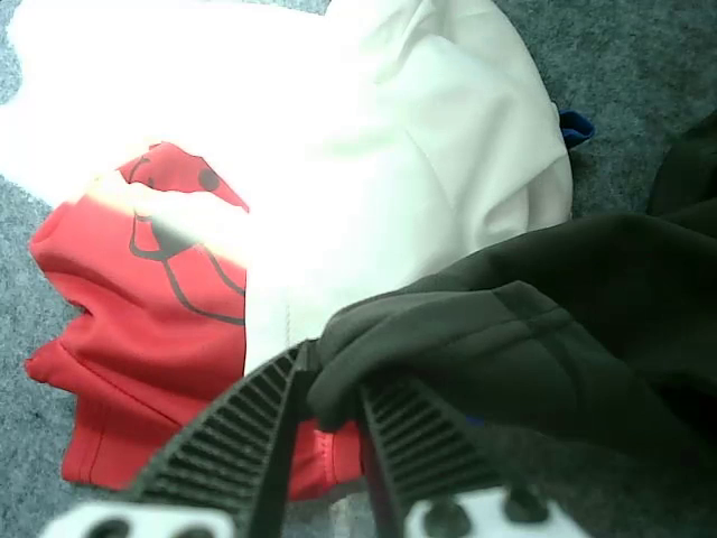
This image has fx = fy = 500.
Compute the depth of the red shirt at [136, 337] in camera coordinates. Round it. 9 inches
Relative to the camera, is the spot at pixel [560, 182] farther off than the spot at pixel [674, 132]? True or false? False
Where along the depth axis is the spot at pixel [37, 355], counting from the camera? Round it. 10 inches
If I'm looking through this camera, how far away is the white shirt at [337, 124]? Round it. 8 inches
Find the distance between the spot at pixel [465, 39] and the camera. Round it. 8 inches
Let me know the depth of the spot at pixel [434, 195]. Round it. 7 inches
